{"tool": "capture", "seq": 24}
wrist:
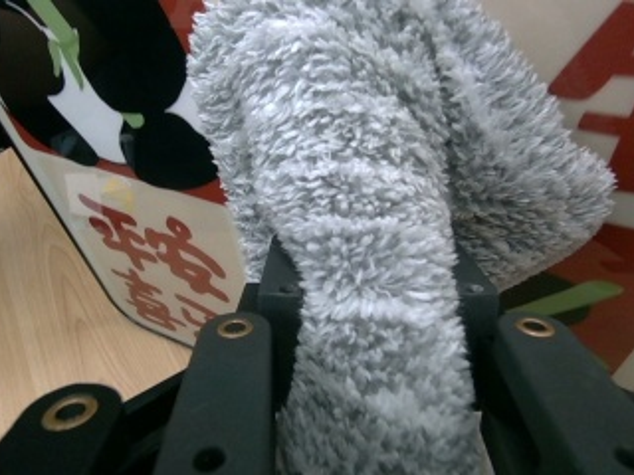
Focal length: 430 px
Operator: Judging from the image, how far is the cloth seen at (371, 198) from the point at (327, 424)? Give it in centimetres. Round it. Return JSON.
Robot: {"value_cm": 4}
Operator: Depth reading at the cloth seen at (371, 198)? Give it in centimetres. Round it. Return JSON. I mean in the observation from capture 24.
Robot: {"value_cm": 8}
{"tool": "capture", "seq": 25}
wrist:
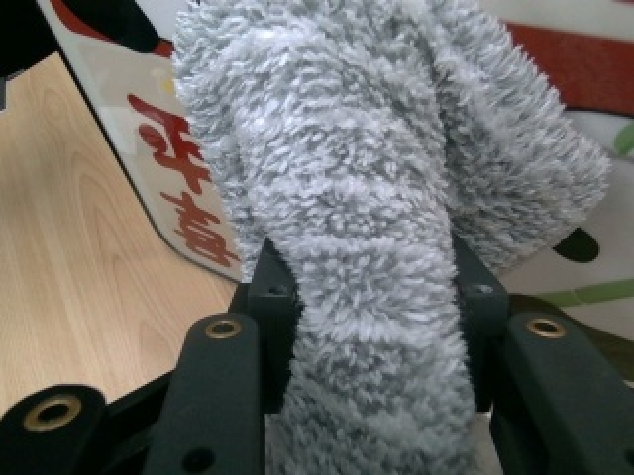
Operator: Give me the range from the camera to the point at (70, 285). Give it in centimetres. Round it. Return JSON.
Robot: {"value_cm": 31}
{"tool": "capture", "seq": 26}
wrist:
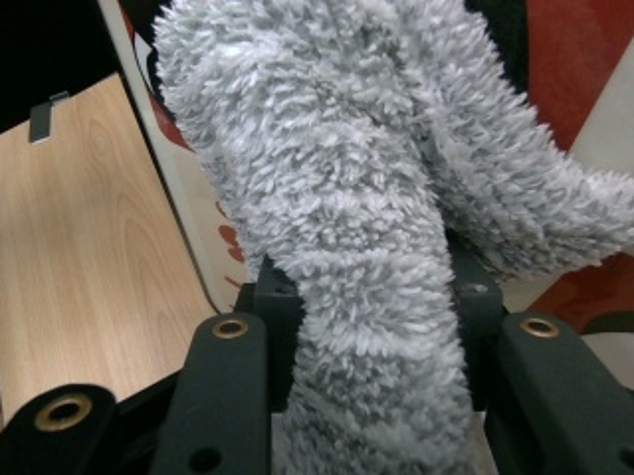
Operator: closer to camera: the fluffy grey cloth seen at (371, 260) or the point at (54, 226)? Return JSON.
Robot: {"value": "fluffy grey cloth seen at (371, 260)"}
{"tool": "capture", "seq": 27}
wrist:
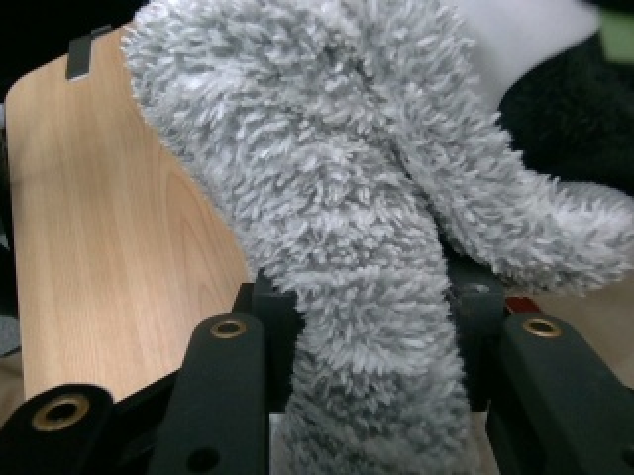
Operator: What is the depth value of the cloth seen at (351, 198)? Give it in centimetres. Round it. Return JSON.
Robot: {"value_cm": 8}
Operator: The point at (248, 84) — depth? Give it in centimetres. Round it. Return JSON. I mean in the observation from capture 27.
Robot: {"value_cm": 8}
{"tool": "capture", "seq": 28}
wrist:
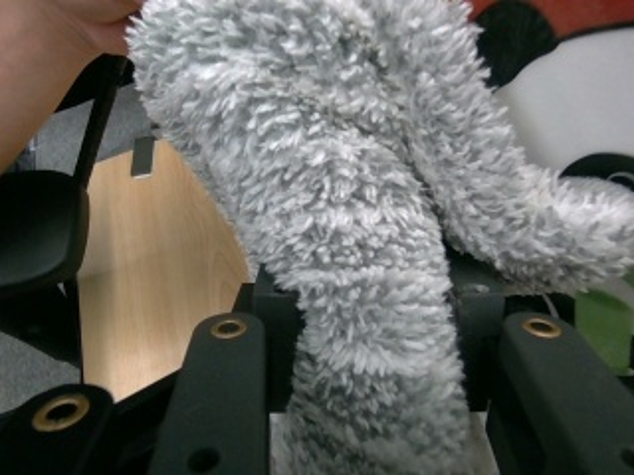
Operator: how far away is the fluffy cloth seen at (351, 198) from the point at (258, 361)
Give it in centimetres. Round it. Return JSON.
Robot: {"value_cm": 3}
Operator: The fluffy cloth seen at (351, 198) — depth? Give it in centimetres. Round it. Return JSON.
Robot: {"value_cm": 8}
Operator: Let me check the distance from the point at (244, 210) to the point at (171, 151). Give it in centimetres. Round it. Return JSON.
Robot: {"value_cm": 38}
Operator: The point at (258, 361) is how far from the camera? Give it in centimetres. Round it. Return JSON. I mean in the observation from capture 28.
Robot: {"value_cm": 7}
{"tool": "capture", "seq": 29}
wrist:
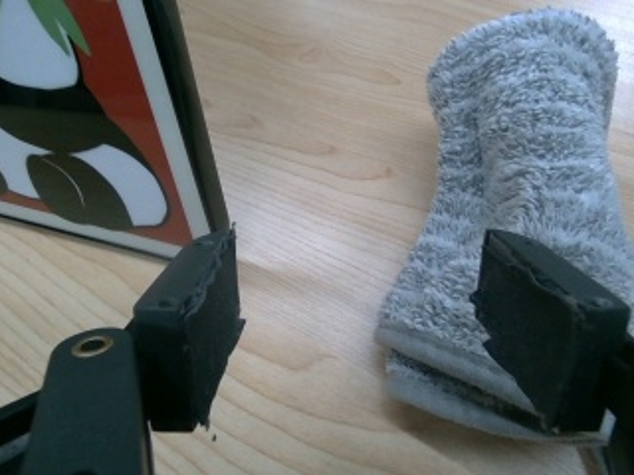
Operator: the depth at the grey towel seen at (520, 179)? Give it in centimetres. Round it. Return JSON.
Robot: {"value_cm": 14}
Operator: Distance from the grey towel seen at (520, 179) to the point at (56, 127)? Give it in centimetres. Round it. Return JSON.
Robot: {"value_cm": 18}
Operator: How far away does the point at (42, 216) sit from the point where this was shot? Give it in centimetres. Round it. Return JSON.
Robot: {"value_cm": 22}
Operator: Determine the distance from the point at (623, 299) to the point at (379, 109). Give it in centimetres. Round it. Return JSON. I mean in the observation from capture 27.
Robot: {"value_cm": 20}
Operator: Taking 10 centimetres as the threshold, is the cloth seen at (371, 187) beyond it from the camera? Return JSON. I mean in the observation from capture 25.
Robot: {"value": false}
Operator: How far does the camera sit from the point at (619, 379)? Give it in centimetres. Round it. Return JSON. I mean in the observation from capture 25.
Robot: {"value_cm": 6}
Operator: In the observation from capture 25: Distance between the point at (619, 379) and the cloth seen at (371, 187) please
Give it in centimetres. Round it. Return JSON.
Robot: {"value_cm": 5}
